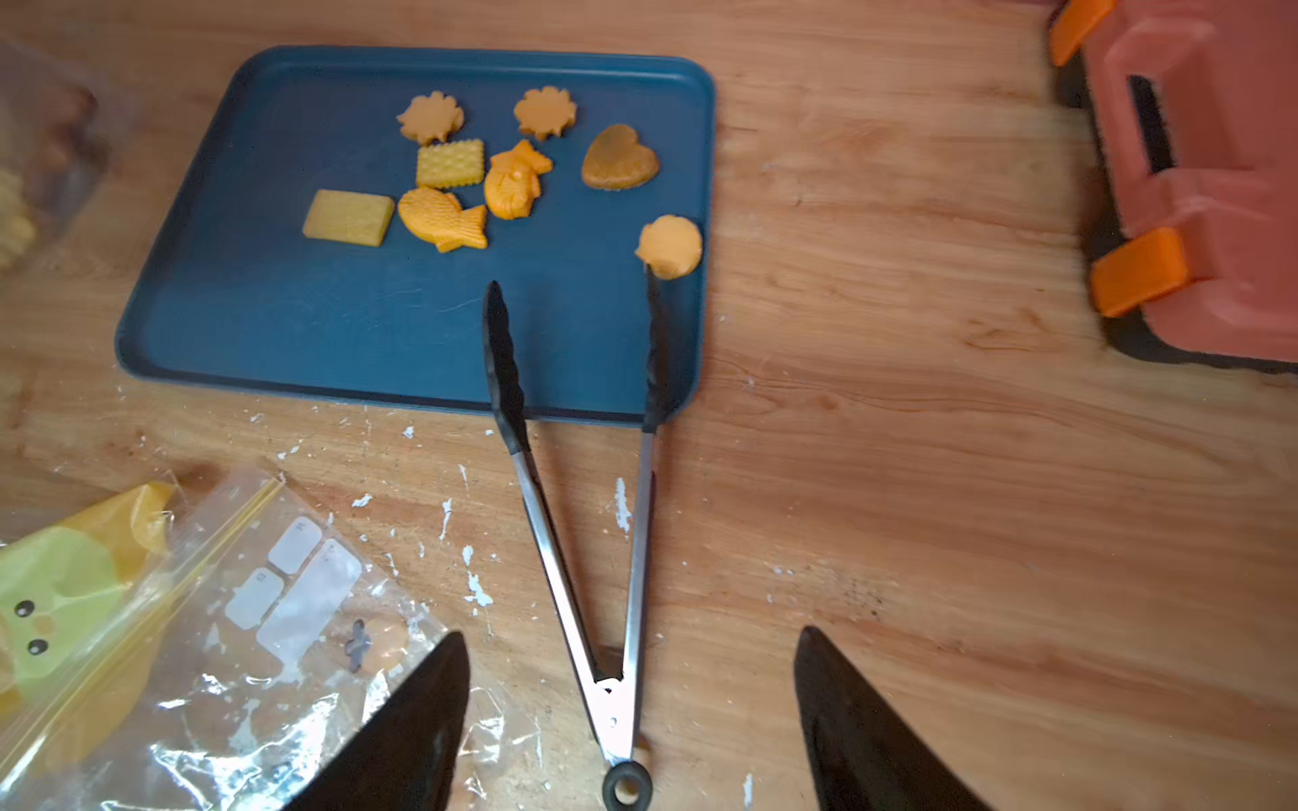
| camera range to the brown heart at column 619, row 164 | 12 inches. |
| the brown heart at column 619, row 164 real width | 2 inches. |
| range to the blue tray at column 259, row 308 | 12 inches. |
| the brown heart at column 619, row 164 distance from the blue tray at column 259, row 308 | 10 inches. |
